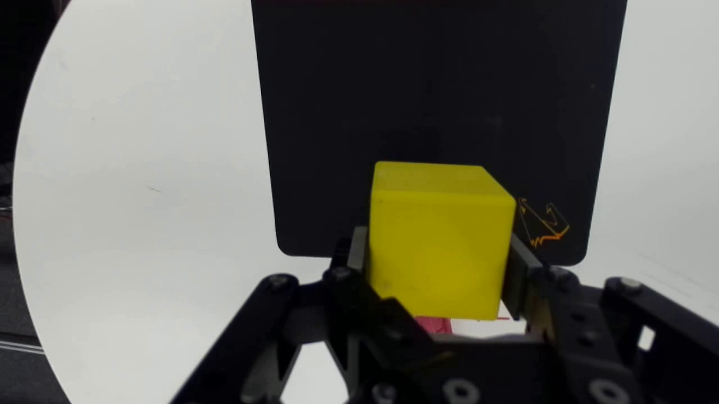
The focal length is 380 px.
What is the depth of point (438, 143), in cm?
42.8
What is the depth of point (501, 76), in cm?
39.8
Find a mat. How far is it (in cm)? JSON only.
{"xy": [438, 83], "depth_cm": 41.0}
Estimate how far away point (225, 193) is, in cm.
49.4
